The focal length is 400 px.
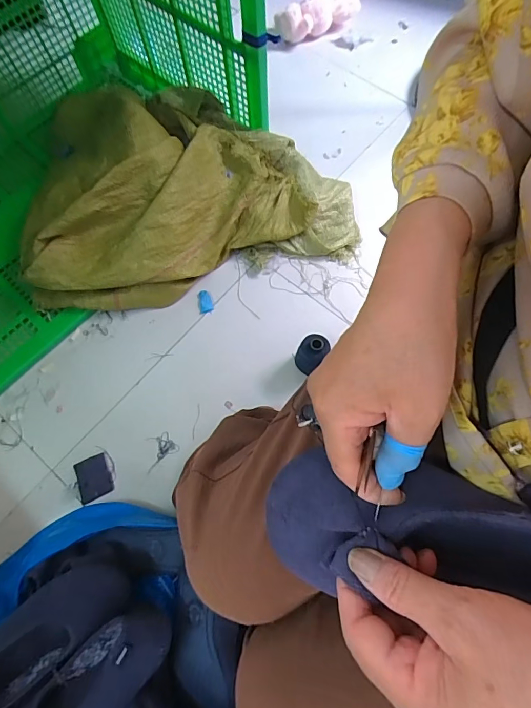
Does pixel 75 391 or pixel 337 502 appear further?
pixel 75 391

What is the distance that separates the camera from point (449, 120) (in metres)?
0.24

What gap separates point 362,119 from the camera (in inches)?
41.56

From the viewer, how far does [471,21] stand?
25.5 cm

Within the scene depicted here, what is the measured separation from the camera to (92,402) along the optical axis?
0.81m

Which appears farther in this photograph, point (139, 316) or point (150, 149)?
point (139, 316)

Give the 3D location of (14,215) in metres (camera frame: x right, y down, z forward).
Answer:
(-0.594, -0.327, 0.943)

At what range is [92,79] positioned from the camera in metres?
1.09

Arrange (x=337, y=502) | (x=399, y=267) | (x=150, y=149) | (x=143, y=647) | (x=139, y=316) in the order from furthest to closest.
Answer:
(x=139, y=316) > (x=150, y=149) > (x=143, y=647) > (x=337, y=502) > (x=399, y=267)

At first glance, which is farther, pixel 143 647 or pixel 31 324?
pixel 31 324

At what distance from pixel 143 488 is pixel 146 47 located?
1.04 meters

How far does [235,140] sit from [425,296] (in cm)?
82.4

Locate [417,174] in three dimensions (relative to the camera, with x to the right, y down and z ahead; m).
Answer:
(0.093, -0.109, 0.242)

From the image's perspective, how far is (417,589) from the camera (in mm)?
197

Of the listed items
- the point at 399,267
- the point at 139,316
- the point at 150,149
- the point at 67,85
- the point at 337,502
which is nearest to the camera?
the point at 399,267

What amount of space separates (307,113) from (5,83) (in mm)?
739

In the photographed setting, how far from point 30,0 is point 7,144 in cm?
30.9

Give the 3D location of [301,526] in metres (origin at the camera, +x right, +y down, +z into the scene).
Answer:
(0.023, 0.109, 0.251)

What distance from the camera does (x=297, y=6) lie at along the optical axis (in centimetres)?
108.0

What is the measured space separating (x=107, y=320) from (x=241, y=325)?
11.57 inches

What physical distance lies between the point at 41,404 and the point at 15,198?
0.52 metres

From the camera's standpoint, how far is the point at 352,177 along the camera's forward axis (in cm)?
108.1

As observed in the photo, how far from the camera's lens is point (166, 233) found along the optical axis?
2.630 feet
